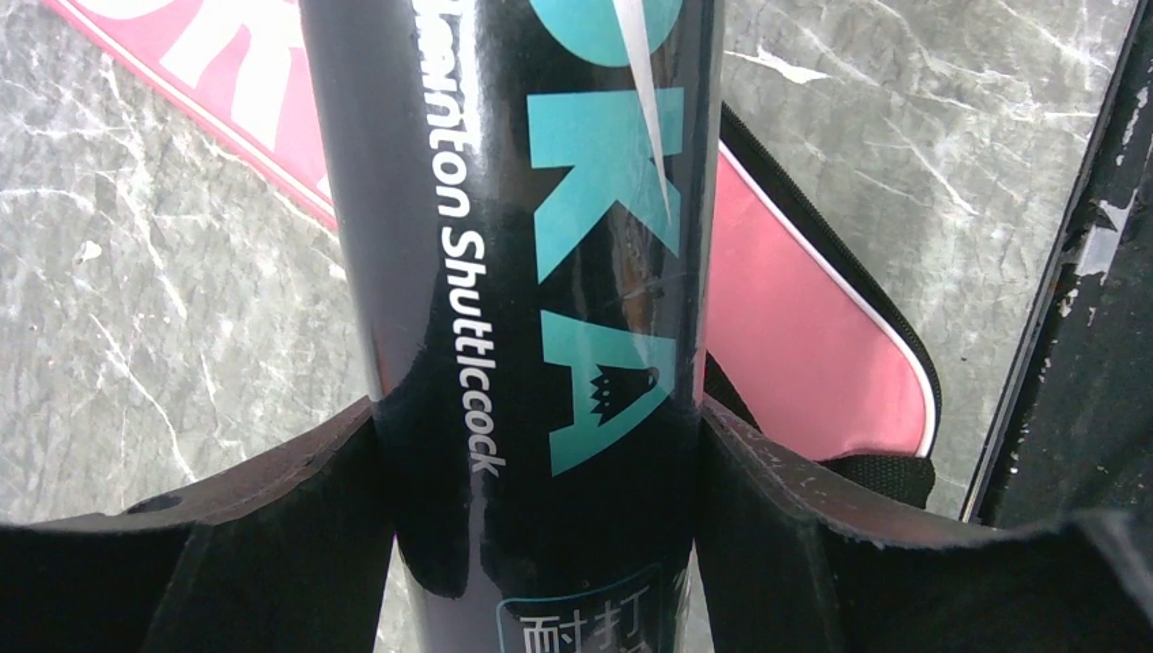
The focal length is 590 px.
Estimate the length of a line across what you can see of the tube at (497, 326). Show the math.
Physical span ≈ 5.5 cm
Opposite edges: (359, 326), (699, 326)
Span in the image = 699 - 359 = 340 px
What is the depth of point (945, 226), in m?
0.236
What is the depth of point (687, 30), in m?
0.075
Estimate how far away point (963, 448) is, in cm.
23.0
